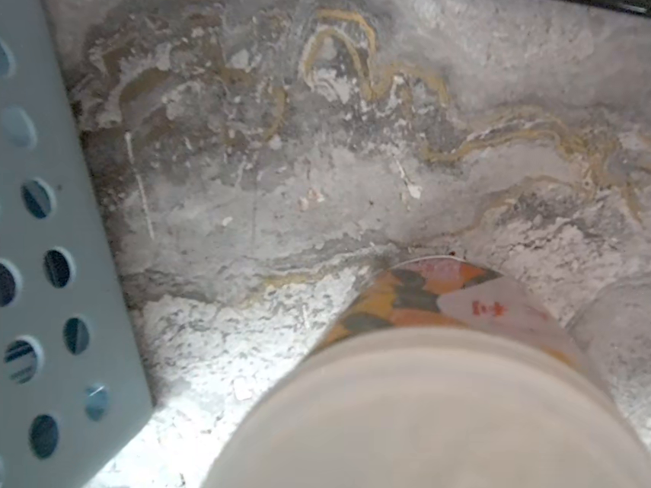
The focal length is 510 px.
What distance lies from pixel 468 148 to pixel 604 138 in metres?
0.034

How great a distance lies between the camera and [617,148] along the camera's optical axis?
0.114 m

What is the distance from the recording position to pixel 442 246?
13.0cm

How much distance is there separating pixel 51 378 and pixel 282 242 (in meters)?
0.056

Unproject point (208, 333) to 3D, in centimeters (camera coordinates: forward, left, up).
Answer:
(15.1, 3.0, -2.3)

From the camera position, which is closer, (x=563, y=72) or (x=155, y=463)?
(x=563, y=72)

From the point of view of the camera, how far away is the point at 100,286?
14.5cm

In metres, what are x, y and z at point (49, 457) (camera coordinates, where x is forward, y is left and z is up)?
(0.119, 0.053, -0.040)

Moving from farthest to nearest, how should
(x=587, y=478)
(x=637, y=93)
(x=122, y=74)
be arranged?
(x=122, y=74) > (x=637, y=93) > (x=587, y=478)

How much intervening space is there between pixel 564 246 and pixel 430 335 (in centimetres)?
7.7

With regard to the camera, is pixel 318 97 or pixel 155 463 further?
pixel 155 463

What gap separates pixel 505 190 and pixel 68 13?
0.120 m

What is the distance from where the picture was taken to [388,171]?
13.1 centimetres

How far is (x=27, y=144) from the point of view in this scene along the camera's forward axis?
5.38 inches

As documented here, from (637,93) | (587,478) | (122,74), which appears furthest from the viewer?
(122,74)

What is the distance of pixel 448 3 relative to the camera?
12.2 cm

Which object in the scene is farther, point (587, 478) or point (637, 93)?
point (637, 93)

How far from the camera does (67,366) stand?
12.8cm

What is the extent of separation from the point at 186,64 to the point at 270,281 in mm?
56

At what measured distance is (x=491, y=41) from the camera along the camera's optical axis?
0.395 ft

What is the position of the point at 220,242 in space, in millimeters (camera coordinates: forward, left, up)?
(146, 26, 0)

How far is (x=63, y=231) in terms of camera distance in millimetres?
137

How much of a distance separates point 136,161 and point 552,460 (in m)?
0.128
